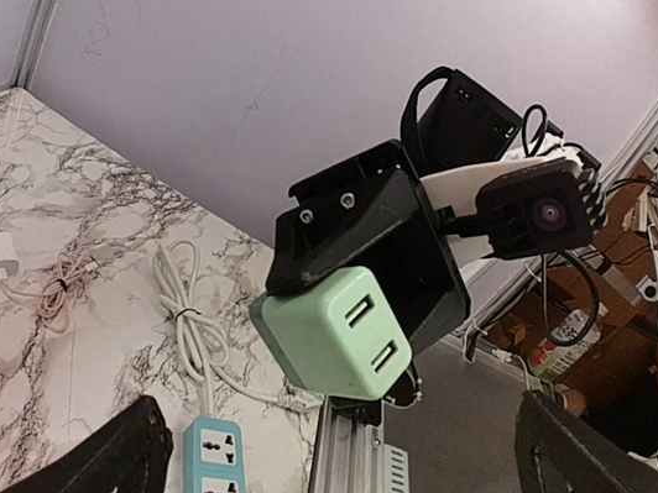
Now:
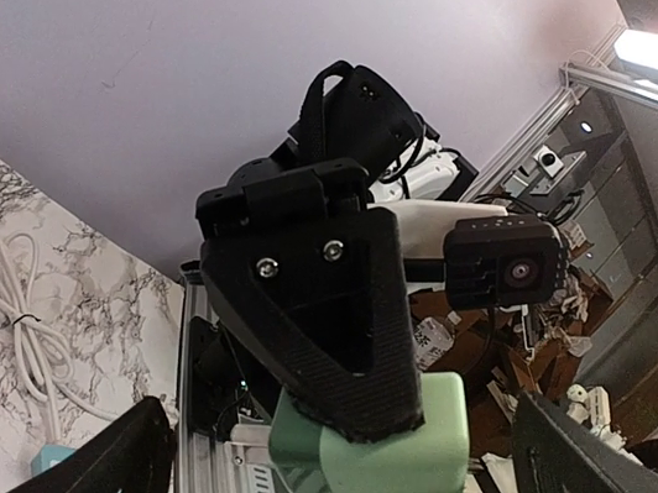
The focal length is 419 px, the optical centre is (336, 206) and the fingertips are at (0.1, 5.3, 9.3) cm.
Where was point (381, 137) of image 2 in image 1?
[480, 132]
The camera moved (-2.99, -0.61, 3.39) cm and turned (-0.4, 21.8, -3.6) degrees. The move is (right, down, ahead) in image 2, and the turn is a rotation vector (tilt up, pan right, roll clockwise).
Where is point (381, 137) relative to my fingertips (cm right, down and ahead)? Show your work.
Match in image 1: (480, 132)
Lens distortion: too large to triangulate
Estimated depth ≈ 22.4 cm
Right of the camera = (x - centre x) · depth / focal length = (381 - 336) · 22.4 / 419 = 2.4 cm
Down from the camera = (y - centre y) · depth / focal length = (137 - 206) · 22.4 / 419 = -3.7 cm
From the fingertips = (right, down, depth) - fingertips = (2.4, -3.7, 22.4) - (0.1, 5.3, 9.3) = (2.3, -9.0, 13.1) cm
Between the fingers? no
